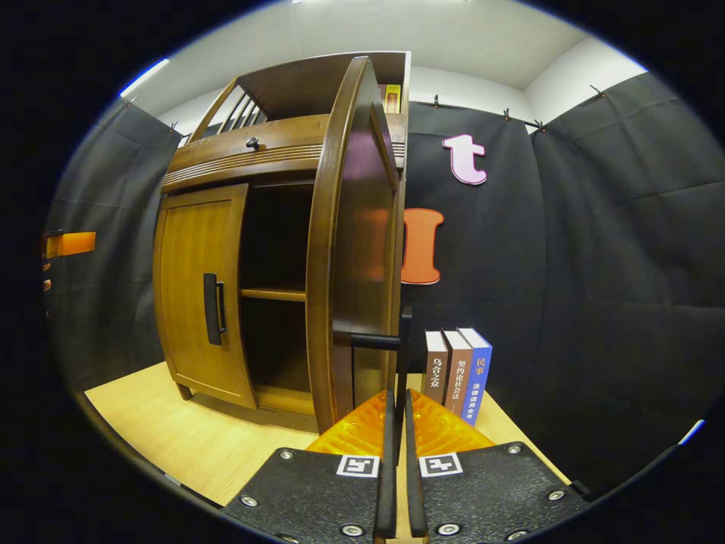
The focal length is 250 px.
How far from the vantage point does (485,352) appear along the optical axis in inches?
16.37

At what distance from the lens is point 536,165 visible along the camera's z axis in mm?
827

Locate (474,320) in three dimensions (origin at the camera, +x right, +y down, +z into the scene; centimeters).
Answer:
(44.8, 22.3, 87.5)

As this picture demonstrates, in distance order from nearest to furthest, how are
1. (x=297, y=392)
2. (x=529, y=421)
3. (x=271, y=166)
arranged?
(x=271, y=166)
(x=297, y=392)
(x=529, y=421)

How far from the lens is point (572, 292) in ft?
2.187

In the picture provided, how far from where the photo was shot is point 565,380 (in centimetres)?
59.3

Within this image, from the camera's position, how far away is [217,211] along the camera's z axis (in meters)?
0.411

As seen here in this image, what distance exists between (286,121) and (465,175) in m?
0.784

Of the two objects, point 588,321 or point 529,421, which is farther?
point 529,421

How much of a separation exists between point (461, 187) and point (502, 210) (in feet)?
0.673

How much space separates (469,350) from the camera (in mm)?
421

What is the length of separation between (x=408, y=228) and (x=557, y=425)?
1143 mm

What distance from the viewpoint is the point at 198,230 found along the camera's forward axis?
16.45 inches

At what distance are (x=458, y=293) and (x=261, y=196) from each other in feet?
2.576

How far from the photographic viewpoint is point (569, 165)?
2.127 ft

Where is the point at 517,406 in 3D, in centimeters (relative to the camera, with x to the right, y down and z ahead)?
(72.1, 73.4, 80.4)

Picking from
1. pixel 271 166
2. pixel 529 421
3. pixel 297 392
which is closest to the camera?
pixel 271 166

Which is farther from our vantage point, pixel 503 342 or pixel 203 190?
pixel 503 342

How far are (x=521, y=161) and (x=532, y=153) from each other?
11.3cm

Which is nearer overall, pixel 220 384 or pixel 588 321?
pixel 220 384

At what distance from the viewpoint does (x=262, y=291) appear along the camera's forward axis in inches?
16.41

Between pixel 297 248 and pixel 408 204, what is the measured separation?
47.8cm

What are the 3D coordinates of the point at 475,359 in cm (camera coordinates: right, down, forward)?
(22.5, 20.2, 42.0)
